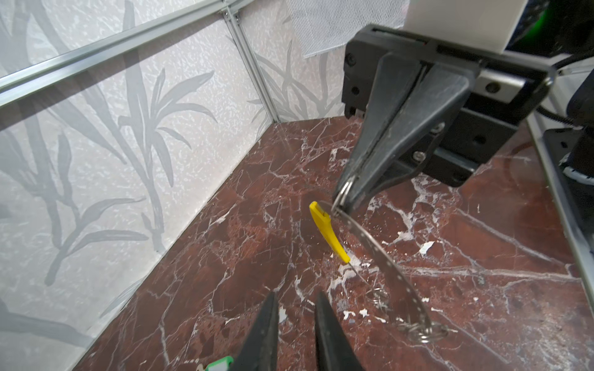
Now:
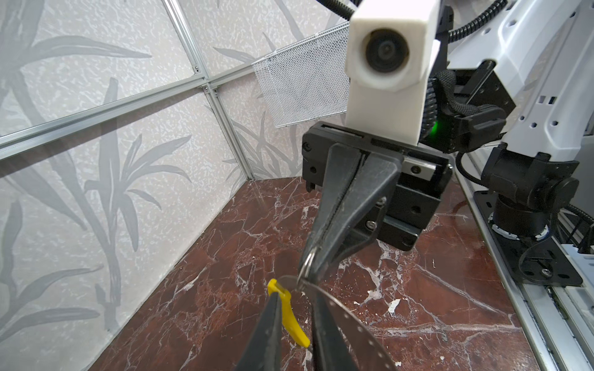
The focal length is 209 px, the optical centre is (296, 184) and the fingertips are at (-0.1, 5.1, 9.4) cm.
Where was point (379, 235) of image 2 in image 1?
[425, 168]
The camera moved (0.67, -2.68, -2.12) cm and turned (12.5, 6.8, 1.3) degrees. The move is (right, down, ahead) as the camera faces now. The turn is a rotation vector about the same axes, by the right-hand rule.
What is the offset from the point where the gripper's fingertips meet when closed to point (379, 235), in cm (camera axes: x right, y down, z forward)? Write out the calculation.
Same point in image 1: (425, 168)
Lens distortion: small, but non-square pixels can throw off triangulation
Depth by eye ≈ 16.3 cm
Right of the camera ≈ 6.5 cm
Down from the camera ≈ 3.7 cm
Offset = (right, down, depth) - fingertips = (6.5, 3.7, 16.3) - (-0.1, 5.1, 9.4) = (6.6, -1.4, 6.9) cm
Would the fingertips close on that exact spot? no
